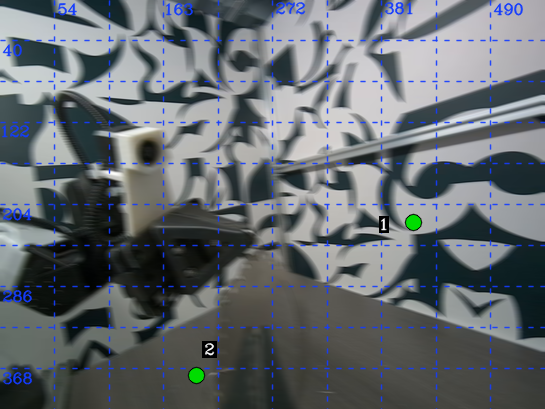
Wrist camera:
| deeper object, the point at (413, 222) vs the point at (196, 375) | The point at (413, 222). |
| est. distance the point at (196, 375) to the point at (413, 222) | 60 cm. |
